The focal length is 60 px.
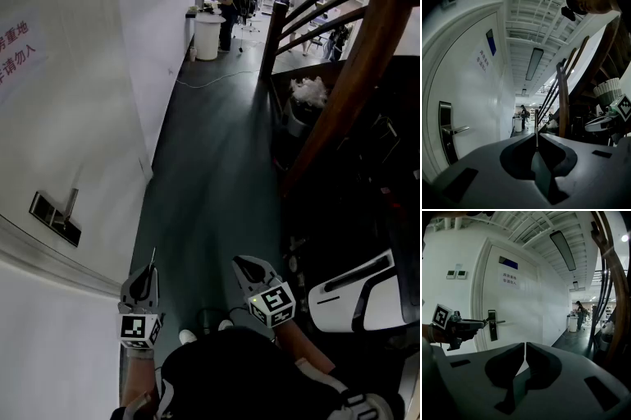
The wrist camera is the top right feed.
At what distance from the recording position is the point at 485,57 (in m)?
0.479

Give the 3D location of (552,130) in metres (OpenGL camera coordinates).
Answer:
(0.651, -0.675, -1.455)

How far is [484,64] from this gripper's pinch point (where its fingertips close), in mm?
744

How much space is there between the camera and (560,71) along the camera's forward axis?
123.8 centimetres

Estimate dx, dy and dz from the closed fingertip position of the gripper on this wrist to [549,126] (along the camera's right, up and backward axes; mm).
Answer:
(604, -575, -1472)

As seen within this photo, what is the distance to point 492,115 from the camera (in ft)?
2.695

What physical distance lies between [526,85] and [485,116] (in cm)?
295.5

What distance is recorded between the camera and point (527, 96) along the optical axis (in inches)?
190.26

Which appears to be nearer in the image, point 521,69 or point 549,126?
point 549,126

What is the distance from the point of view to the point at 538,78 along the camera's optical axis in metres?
2.508

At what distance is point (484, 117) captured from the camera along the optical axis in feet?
1.995

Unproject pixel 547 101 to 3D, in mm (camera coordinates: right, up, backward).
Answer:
(676, 110, -1870)

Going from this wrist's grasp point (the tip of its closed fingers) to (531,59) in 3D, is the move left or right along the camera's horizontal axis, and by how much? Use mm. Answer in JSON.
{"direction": "right", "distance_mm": 71}

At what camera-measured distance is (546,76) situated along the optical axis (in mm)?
1962

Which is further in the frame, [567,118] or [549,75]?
[549,75]

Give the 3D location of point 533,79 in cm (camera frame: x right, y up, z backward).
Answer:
(28.2, 111.8, -260.9)

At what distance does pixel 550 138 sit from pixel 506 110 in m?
1.780

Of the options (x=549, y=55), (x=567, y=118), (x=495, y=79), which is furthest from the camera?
(x=549, y=55)

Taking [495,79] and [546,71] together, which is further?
[546,71]

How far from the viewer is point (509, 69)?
5.299ft

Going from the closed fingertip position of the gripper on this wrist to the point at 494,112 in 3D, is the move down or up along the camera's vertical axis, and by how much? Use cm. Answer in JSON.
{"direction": "down", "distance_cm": 7.0}

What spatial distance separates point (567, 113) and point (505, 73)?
1.615 m

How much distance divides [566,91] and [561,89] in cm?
11.9

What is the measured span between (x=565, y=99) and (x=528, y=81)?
6.819 feet

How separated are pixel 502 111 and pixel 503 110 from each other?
0.092 meters

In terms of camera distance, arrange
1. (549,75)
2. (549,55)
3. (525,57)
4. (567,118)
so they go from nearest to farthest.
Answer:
(567,118)
(549,55)
(525,57)
(549,75)

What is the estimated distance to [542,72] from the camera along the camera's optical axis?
2085 millimetres
